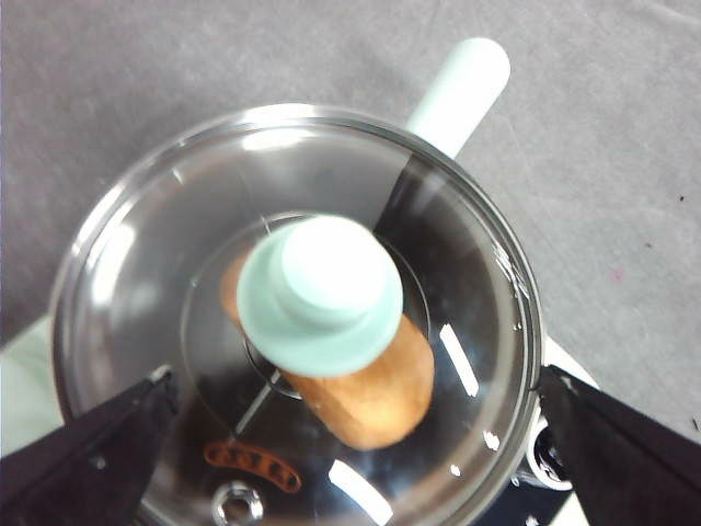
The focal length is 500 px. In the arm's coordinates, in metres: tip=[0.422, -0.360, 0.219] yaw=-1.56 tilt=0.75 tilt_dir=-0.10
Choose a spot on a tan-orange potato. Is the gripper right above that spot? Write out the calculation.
Tan-orange potato: pixel (372, 384)
Where the gripper would land: (348, 404)
Error right in the image ≈ 0.009 m
Error up in the image ≈ 0.007 m
Image right, in the arm's axes = (cos(yaw), sin(yaw)) = (cos(-1.56), sin(-1.56)) = (0.011, -1.000)
Image up, in the arm's axes = (-sin(yaw), cos(yaw)) = (1.000, 0.011)
Move = error right × image right + error up × image up = 0.009 × (0.011, -1.000) + 0.007 × (1.000, 0.011) = (0.007, -0.009) m
New position = tip + move = (0.422, -0.360) + (0.007, -0.009) = (0.429, -0.369) m
Length of the move = √(0.007² + (-0.009)²) = 0.011 m
Lined up (within 0.02 m)? 0.011 < 0.02, so yes
